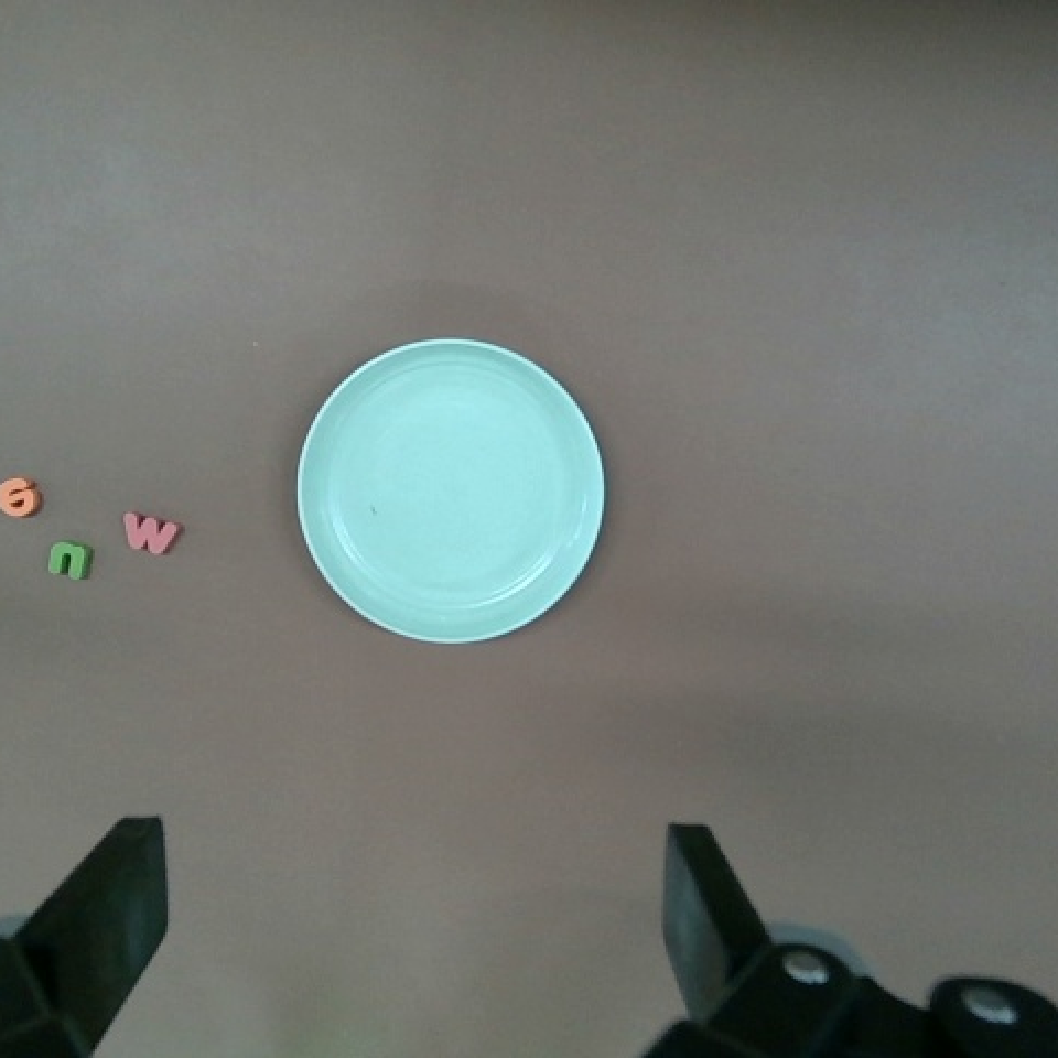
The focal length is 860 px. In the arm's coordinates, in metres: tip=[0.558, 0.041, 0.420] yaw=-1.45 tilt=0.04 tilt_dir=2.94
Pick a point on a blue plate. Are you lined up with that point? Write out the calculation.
Blue plate: at (452, 486)
Spot straight below the gripper: (465, 522)
Offset right in the picture ≈ -0.008 m
Offset up in the picture ≈ 0.025 m
Picture right, in the arm's axes = (cos(yaw), sin(yaw)) = (cos(-1.45), sin(-1.45)) = (0.121, -0.993)
Picture up, in the arm's axes = (-sin(yaw), cos(yaw)) = (0.993, 0.121)
Move = offset right × picture right + offset up × picture up = -0.008 × (0.121, -0.993) + 0.025 × (0.993, 0.121) = (0.024, 0.011) m
New position = tip + move = (0.558, 0.041) + (0.024, 0.011) = (0.582, 0.052) m
Length of the move = √(0.024² + 0.011²) = 0.026 m
Lined up (within 0.02 m)? 0.026 ≥ 0.02, so no
